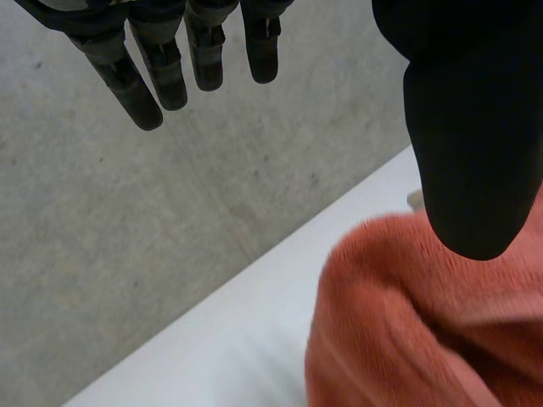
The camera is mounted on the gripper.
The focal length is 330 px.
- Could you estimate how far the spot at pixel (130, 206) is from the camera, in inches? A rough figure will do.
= 23
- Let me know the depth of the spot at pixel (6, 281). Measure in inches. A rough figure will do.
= 20
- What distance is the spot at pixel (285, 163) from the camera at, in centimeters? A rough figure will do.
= 72
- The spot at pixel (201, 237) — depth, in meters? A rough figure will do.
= 0.65
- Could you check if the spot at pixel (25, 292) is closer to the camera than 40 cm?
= no
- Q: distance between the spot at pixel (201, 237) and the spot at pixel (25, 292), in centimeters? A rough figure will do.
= 29
